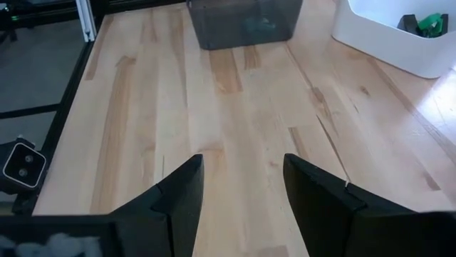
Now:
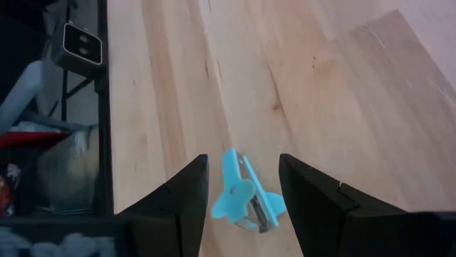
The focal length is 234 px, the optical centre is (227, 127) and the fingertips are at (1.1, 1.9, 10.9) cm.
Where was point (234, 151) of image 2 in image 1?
out of view
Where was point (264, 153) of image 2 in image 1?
out of view
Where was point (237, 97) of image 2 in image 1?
out of view
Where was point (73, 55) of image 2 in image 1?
[9, 179]
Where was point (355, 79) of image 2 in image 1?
out of view
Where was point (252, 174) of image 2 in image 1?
out of view
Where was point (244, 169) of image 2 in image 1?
out of view
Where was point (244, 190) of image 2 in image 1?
out of view
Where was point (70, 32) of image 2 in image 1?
[18, 152]
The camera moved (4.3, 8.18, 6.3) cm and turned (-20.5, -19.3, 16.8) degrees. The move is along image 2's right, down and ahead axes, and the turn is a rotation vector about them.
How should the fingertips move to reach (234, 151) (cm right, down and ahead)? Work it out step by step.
Match in image 1: out of view, so can't triangulate
Depth ≈ 15.4 cm
Right of the camera = (x − centre x) × depth ÷ focal length = (234 − 227) × 15.4 ÷ 234 = 0.5 cm
Down from the camera = (y − centre y) × depth ÷ focal length = (151 − 127) × 15.4 ÷ 234 = 1.6 cm
From the fingertips = (right, down, depth) − fingertips = (0.5, 1.6, 15.4) − (1.1, 1.9, 10.9) = (-0.6, -0.3, 4.5) cm
Between the fingers? no
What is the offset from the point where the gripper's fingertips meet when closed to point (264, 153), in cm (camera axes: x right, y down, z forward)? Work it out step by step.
Match in image 1: out of view, so can't triangulate
Depth ≈ 16.5 cm
Right of the camera = (x − centre x) × depth ÷ focal length = (264 − 227) × 16.5 ÷ 234 = 2.6 cm
Down from the camera = (y − centre y) × depth ÷ focal length = (153 − 127) × 16.5 ÷ 234 = 1.8 cm
From the fingertips = (right, down, depth) − fingertips = (2.6, 1.8, 16.5) − (1.1, 1.9, 10.9) = (1.5, -0.1, 5.6) cm
Between the fingers? no
